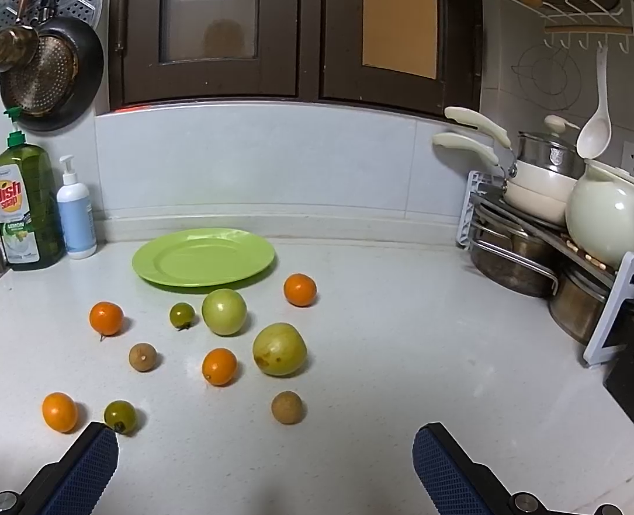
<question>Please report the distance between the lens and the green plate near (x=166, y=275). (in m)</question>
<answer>0.492 m</answer>
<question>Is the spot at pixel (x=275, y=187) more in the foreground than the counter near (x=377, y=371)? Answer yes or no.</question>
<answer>No</answer>
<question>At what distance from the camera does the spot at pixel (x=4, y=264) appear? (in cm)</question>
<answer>51.1 cm</answer>
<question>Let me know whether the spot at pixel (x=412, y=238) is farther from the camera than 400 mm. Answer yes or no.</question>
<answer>Yes</answer>
